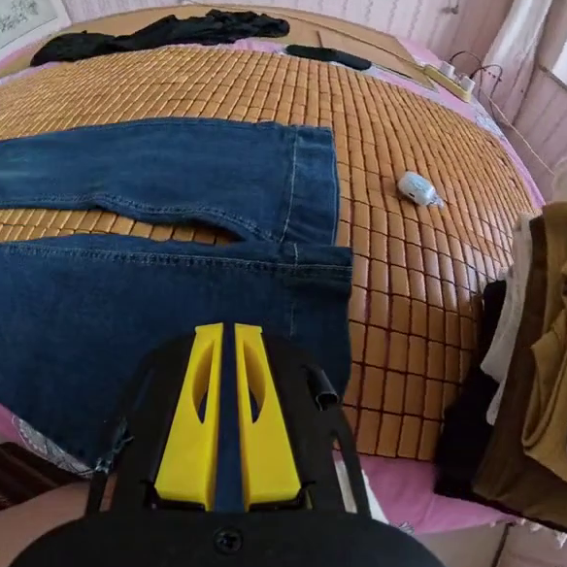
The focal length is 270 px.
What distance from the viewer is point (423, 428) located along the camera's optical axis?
209mm

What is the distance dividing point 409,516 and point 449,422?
0.094m

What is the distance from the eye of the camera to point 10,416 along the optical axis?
0.140 metres

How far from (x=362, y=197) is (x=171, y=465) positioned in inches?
13.10

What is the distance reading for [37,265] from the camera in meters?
0.204

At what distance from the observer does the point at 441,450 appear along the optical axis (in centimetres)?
19.9

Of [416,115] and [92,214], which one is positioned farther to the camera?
[416,115]

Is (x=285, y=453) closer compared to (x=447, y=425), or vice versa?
(x=285, y=453)

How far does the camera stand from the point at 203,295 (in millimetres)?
219

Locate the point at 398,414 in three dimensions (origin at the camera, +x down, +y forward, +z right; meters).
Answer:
(0.108, 0.212, 0.105)

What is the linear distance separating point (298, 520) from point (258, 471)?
0.70 inches

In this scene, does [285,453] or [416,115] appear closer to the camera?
[285,453]

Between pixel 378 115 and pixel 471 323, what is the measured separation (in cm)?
39.9

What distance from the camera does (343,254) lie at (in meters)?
0.252

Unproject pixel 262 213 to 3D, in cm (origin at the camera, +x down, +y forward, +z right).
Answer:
(-7.3, 28.0, -2.0)

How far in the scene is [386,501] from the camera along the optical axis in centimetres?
18.2

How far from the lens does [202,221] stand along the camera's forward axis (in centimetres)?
26.4

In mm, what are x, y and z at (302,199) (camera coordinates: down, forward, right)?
(-93, 299, 22)

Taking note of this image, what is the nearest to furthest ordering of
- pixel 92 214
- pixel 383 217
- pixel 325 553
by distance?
pixel 325 553
pixel 92 214
pixel 383 217

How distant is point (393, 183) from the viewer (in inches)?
14.01

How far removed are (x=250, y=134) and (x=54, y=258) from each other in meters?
0.291

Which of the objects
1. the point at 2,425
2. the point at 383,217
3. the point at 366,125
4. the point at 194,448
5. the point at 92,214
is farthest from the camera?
the point at 366,125

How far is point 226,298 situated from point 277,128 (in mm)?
279
